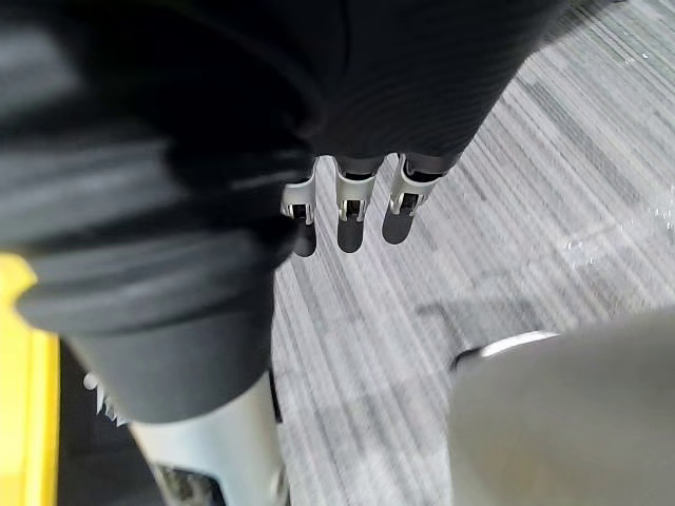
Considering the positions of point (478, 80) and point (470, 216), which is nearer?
point (478, 80)

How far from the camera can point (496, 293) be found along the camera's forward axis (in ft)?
1.815

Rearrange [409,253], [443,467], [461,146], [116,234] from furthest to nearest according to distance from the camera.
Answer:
[409,253], [443,467], [461,146], [116,234]

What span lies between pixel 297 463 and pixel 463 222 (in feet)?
1.761

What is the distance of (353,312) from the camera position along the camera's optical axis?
0.617m

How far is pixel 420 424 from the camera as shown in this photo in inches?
20.74

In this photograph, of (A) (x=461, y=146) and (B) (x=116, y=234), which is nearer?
(B) (x=116, y=234)

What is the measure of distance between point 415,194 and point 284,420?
577 millimetres

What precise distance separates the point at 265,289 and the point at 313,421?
591mm

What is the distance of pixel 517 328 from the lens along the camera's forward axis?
0.529 m

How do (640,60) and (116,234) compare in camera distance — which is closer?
(116,234)

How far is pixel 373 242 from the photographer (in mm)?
648

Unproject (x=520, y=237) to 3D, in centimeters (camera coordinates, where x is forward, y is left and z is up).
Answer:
(56.9, -34.4, 5.1)

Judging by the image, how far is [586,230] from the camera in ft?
1.783

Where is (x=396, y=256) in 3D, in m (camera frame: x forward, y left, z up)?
(0.625, -0.133, 0.019)

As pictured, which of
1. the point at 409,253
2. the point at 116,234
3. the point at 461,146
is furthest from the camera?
the point at 409,253

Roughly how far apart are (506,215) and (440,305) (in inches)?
8.20

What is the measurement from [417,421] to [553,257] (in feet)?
1.191

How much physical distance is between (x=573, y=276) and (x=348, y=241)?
0.523 metres

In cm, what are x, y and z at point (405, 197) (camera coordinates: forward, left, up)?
(14.0, -3.4, 3.0)

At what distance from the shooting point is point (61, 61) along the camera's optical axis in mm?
35

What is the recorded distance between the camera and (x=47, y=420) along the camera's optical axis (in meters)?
0.269

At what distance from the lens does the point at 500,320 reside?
21.22 inches
